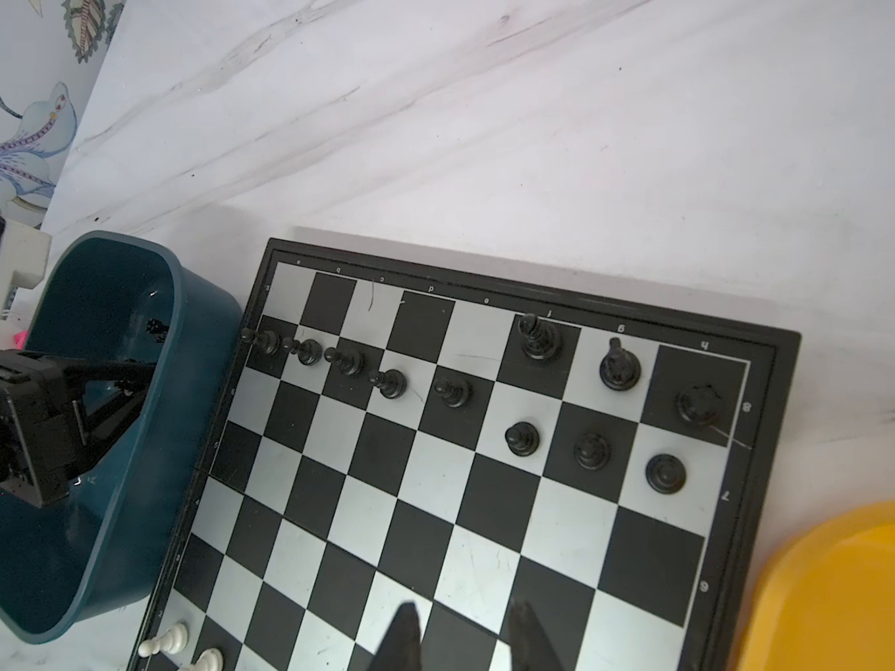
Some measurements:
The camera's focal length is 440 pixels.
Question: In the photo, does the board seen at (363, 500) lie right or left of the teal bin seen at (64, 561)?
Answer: Right.

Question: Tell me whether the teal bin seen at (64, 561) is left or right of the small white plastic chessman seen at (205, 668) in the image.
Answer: Left.

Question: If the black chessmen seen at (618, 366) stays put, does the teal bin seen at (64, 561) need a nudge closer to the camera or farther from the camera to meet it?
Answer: Closer.

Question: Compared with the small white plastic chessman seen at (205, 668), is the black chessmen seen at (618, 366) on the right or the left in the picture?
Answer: Right.

